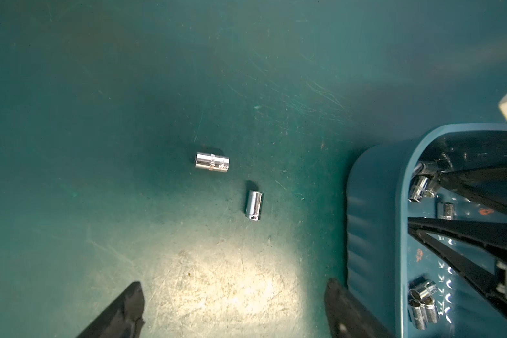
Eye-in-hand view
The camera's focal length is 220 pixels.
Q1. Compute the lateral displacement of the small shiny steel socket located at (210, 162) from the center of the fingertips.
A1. Left: 1.8 centimetres.

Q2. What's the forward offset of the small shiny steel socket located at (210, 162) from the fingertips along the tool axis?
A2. 7.8 centimetres.

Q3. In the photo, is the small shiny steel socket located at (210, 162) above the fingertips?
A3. Yes.

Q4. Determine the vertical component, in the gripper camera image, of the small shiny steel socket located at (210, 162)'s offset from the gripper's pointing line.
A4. Up: 0.8 centimetres.

